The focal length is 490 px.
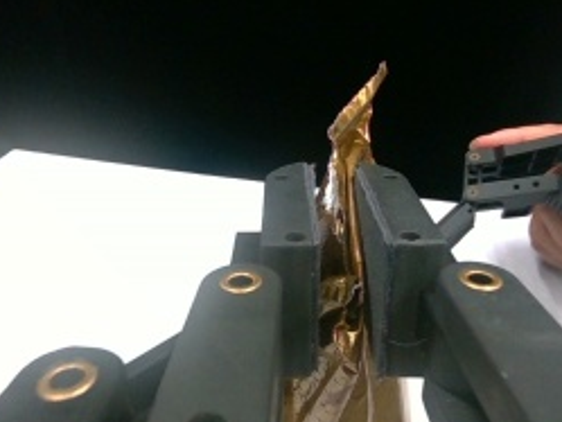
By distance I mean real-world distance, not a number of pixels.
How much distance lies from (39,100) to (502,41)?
3.831 feet

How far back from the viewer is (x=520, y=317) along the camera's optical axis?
65 millimetres

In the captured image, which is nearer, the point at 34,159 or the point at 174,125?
the point at 34,159

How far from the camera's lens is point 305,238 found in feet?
0.274

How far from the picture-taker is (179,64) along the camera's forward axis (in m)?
1.181

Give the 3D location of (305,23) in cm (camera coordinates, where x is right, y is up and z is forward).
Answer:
(5.3, 39.3, 103.3)

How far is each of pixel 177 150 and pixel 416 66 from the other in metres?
0.646

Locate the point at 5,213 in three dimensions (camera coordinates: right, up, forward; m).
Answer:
(-0.217, -0.002, 0.395)

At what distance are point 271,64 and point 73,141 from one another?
65.0 centimetres

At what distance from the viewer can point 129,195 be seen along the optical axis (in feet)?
1.391

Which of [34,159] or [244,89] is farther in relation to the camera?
[244,89]

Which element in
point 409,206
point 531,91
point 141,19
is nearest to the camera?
point 409,206

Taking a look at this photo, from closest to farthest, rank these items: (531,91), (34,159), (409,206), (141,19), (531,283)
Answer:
(409,206)
(531,283)
(34,159)
(531,91)
(141,19)

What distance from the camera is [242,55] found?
1.114m

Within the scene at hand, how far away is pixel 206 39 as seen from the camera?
1124 millimetres

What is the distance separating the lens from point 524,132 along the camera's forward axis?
0.272 metres

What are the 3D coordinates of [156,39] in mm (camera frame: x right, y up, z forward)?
(-290, 402, 1166)

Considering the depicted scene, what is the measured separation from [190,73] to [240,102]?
13.8 cm

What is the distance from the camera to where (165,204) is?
0.416m

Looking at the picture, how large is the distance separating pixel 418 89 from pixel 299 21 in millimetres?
289

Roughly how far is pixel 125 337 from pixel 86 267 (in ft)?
0.249

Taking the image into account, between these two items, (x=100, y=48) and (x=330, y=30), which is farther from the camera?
(x=100, y=48)

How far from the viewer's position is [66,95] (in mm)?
1330
